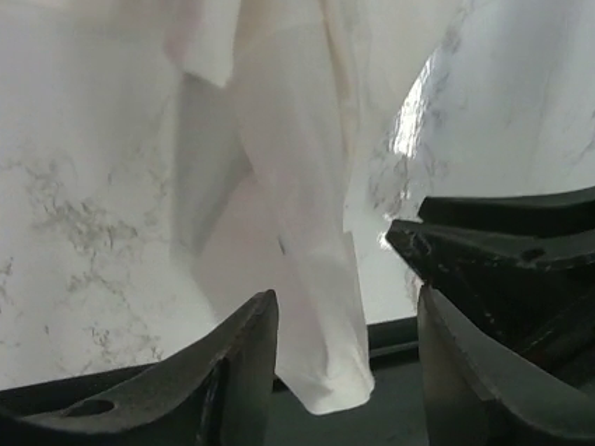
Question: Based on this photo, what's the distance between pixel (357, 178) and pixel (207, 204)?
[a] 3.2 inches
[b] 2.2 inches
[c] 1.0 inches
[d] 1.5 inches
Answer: [a] 3.2 inches

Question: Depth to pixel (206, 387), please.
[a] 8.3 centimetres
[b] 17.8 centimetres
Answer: [a] 8.3 centimetres

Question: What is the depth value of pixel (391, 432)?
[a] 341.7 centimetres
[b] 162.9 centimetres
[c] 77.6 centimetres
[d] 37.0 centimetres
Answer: [d] 37.0 centimetres

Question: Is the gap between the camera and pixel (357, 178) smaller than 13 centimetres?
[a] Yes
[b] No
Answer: [b] No

